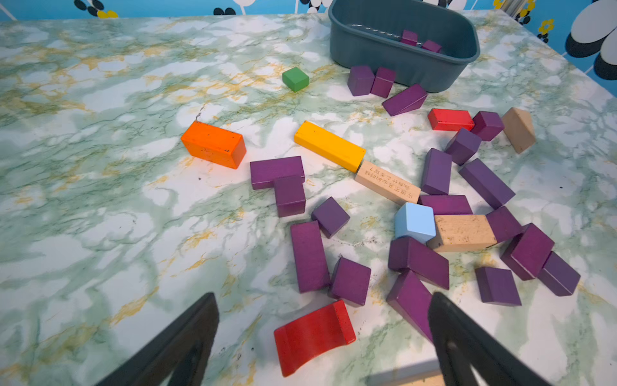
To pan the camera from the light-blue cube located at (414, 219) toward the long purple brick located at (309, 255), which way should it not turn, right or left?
right
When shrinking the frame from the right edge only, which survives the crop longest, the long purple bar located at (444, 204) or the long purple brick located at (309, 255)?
the long purple brick
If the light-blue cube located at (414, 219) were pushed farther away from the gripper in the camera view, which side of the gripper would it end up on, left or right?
right
